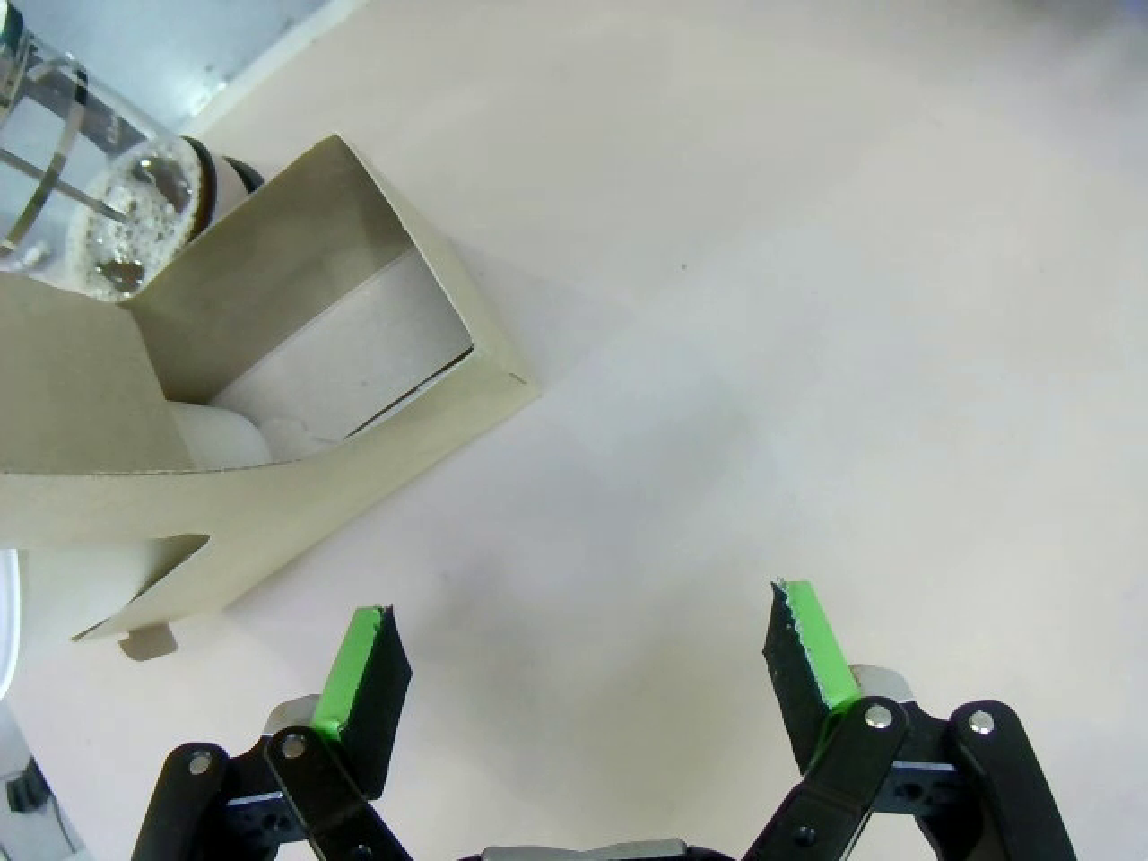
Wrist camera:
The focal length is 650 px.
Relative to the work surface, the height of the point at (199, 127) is 0.0 inches.
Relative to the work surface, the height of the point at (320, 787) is 6.3 inches.
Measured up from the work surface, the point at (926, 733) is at 5.5 inches.
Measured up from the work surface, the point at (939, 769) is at 5.7 inches.
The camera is 9.4 inches above the work surface.
